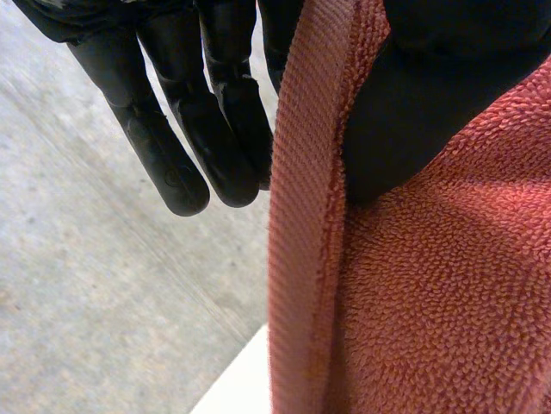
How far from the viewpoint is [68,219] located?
0.66m

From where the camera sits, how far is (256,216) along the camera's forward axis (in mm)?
853

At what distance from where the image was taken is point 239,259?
2.666 feet

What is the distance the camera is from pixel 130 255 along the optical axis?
0.70m

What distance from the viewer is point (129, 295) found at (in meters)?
0.69

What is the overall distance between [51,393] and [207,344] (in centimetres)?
28.8

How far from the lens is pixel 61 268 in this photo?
637 millimetres

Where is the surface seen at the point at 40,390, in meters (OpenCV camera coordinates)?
(-0.417, 0.318, 0.591)

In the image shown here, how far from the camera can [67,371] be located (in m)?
0.61

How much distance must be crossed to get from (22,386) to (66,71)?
0.61 m

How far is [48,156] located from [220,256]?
1.330 feet

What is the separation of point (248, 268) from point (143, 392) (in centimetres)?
33.1

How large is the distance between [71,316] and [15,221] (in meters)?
0.20

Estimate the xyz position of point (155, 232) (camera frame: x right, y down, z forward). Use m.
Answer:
(-0.262, 0.049, 0.731)

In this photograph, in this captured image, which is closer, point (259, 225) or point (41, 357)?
point (41, 357)

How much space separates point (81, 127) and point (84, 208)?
0.17m

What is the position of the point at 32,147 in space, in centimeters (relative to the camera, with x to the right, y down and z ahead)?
(-47.1, -12.1, 64.7)

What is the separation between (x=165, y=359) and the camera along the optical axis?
27.37 inches

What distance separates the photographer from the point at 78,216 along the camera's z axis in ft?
2.18
